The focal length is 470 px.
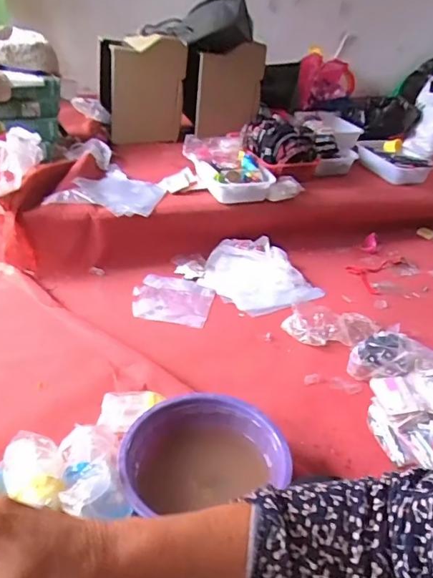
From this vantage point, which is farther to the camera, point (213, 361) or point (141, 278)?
point (141, 278)

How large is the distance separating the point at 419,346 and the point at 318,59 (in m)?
1.772

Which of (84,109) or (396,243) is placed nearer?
(396,243)

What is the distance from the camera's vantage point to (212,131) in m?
2.046

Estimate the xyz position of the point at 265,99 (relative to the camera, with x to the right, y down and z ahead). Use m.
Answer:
(0.217, -0.814, 2.112)

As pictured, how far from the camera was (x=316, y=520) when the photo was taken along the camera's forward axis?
28.7 centimetres

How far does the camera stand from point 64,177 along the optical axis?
5.096 ft

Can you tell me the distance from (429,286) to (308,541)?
4.650 ft

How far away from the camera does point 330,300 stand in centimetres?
140.1

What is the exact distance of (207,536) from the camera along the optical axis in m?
0.279

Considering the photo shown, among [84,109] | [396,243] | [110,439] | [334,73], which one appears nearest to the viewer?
[110,439]

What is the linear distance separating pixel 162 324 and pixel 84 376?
10.81 inches

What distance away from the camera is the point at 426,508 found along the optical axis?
0.882ft

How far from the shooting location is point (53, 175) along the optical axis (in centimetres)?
153.0

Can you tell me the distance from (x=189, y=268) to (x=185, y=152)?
421mm

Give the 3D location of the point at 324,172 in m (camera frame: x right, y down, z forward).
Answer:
(0.387, -0.411, 1.705)

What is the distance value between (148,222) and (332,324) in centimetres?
61.2

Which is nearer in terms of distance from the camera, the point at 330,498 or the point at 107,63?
the point at 330,498

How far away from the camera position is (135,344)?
1.139 metres

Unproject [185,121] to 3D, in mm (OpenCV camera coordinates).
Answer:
(-124, -677, 2018)

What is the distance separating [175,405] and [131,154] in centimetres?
104.9

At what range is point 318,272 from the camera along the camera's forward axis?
1494 millimetres

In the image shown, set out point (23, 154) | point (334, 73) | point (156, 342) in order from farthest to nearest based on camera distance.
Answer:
point (334, 73), point (23, 154), point (156, 342)
